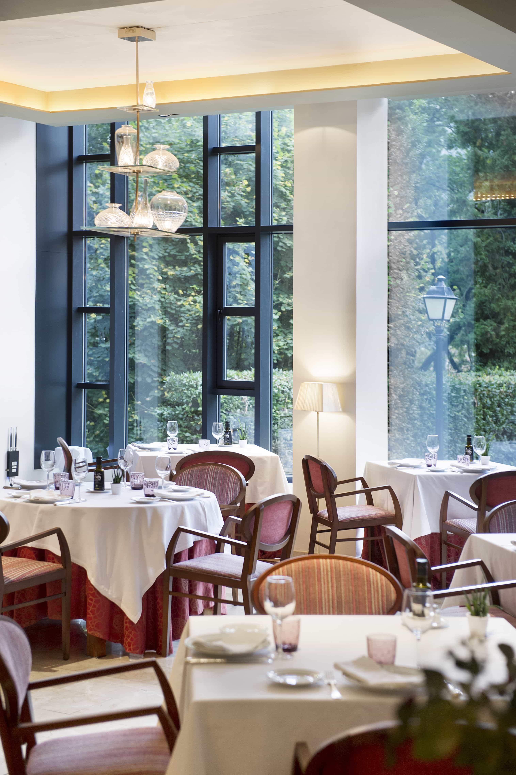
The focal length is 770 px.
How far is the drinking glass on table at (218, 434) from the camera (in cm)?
680.9
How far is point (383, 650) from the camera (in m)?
1.947
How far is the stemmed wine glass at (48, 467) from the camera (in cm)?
491.0
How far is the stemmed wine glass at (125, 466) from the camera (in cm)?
491.4
